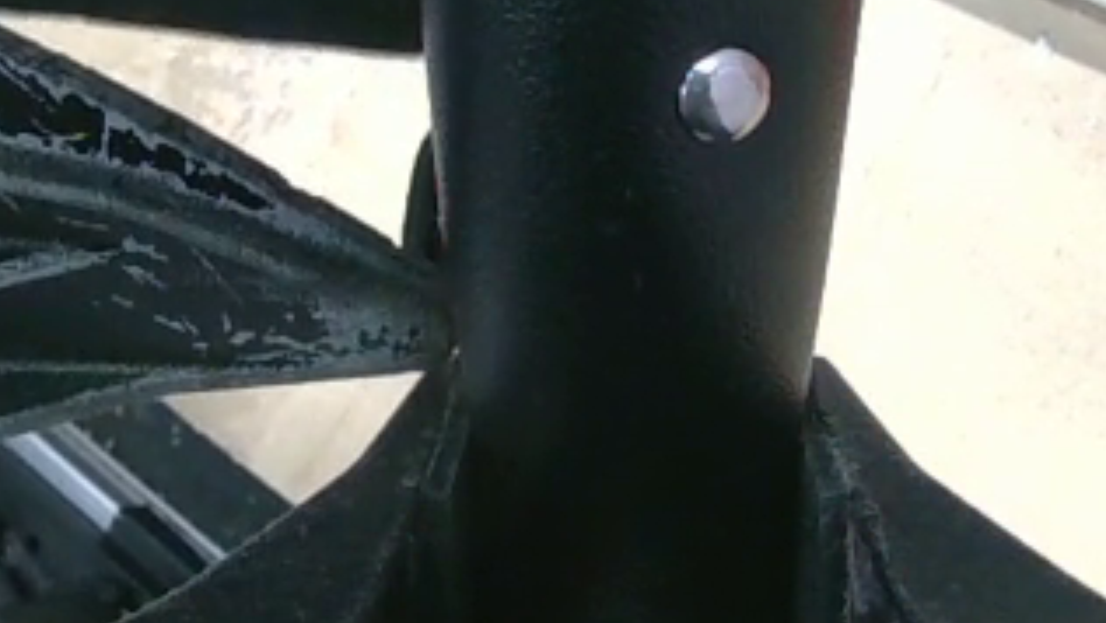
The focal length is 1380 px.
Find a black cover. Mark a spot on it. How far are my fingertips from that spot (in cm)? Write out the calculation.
Where the fingertips would meet: at (642, 388), depth ≈ 15.0 cm
Black cover: at (635, 260), depth ≈ 9.7 cm
Forward = object depth - fingertip depth = 9.7 - 15.0 = -5.3 cm
Right of the fingertips ≈ 0.0 cm
Down from the fingertips ≈ -1.5 cm
Distance = √(forward² + right² + down²) = √((-5.3)² + 0.0² + (-1.5)²) = 5.5 cm
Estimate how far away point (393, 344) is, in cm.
13.0
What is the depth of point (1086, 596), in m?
0.09
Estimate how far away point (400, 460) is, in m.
0.11
